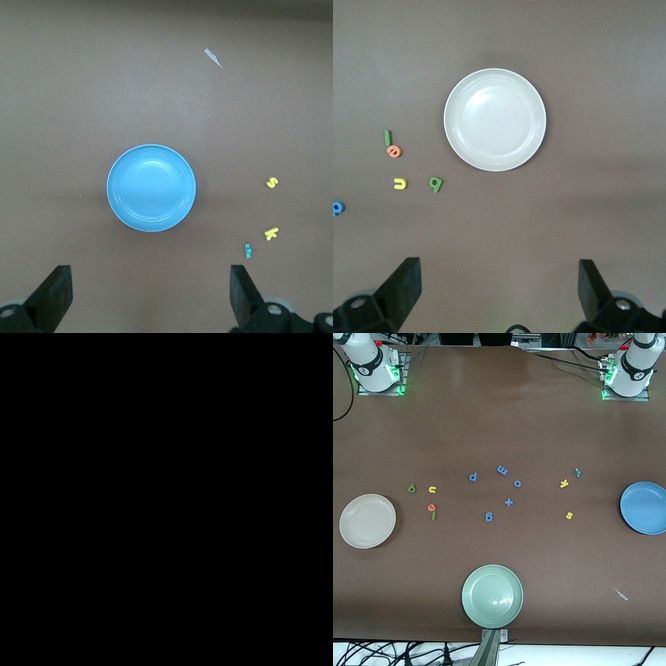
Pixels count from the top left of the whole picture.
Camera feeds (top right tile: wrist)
<question>how wide the beige plate at (495, 120) is (cm)?</question>
<answer>19.9 cm</answer>
<question>Quick one: depth of the beige plate at (495, 120) (cm)?</question>
<answer>54.1 cm</answer>
